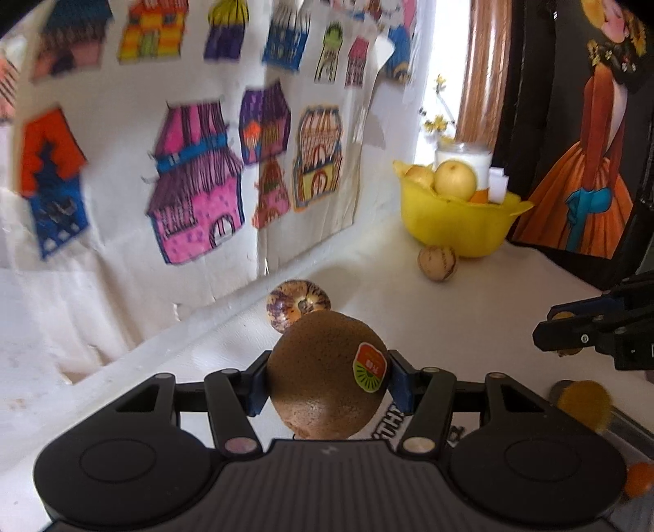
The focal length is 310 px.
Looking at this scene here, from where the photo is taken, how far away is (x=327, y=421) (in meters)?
0.11

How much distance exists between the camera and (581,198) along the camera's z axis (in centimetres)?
66.0

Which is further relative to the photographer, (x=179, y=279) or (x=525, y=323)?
(x=525, y=323)

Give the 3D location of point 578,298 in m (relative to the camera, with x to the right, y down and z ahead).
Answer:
(0.400, 0.023, 0.365)

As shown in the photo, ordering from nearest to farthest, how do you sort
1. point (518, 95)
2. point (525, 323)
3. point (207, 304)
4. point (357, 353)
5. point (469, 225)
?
1. point (357, 353)
2. point (207, 304)
3. point (525, 323)
4. point (469, 225)
5. point (518, 95)

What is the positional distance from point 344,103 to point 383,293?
0.696 feet

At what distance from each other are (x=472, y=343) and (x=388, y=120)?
32.0cm

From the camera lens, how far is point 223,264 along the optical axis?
0.23 metres

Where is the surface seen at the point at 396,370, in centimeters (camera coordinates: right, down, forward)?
(2.7, 3.5, 11.9)

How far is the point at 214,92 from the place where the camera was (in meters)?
0.16

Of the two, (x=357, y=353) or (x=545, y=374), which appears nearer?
(x=357, y=353)

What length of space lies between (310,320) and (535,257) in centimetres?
50.1

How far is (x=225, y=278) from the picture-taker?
0.24 metres

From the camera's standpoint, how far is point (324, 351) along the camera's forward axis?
118mm

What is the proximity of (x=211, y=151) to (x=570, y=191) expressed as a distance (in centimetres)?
93.5

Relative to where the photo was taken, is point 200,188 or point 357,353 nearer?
point 357,353

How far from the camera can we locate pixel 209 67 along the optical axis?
5.79 inches

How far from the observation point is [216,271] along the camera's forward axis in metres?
0.23

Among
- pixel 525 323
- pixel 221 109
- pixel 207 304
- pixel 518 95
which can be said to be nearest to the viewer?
pixel 221 109

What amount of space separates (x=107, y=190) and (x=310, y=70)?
19.9cm

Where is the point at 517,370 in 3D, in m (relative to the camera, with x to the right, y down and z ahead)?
(0.182, 0.084, 0.244)

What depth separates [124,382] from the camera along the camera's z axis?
0.19m

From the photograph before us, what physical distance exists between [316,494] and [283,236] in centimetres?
25.6
